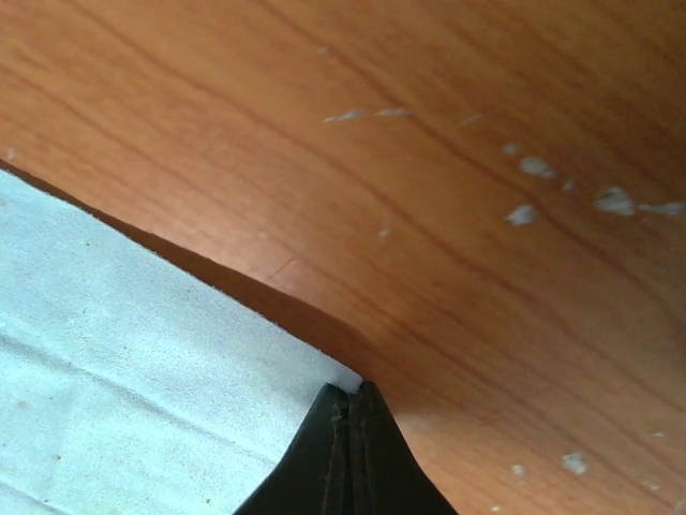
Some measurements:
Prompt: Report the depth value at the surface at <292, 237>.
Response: ~8.6cm.

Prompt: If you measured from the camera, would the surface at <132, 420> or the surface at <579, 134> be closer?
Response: The surface at <579, 134>.

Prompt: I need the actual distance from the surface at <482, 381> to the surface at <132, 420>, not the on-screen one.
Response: ~8.5cm.

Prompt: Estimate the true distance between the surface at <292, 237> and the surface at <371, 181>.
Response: ~2.0cm.

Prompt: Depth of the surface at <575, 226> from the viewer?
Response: ~7.9cm.

